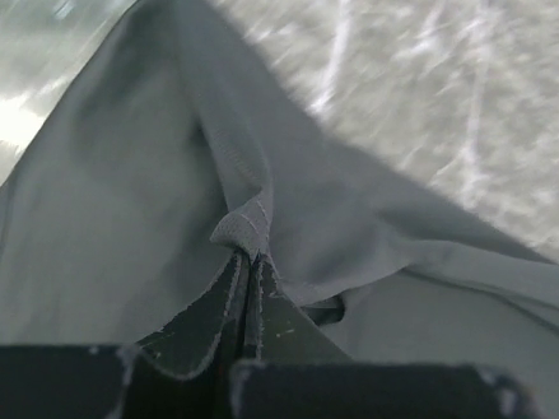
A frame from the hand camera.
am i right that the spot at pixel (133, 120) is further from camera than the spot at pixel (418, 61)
no
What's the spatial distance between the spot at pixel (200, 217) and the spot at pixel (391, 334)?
around 14.3 cm
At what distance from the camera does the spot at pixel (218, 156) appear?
around 25.7 cm
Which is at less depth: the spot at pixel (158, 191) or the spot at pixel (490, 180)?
the spot at pixel (158, 191)
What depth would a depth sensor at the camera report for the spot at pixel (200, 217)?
around 26.4 cm
